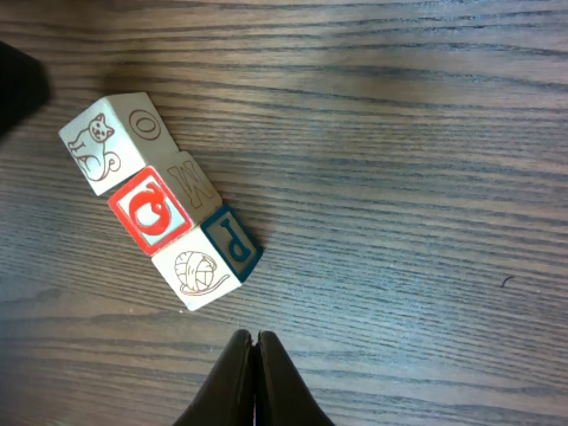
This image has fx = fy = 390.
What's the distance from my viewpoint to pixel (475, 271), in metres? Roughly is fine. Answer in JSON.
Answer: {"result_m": 0.16}
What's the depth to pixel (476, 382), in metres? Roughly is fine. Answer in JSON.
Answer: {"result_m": 0.18}
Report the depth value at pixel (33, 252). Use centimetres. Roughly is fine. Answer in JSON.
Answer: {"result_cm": 22}
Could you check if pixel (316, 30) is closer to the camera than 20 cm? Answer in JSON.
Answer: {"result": true}
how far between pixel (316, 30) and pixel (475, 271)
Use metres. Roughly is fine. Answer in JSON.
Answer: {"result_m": 0.11}
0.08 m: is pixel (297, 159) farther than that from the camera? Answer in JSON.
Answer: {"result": true}
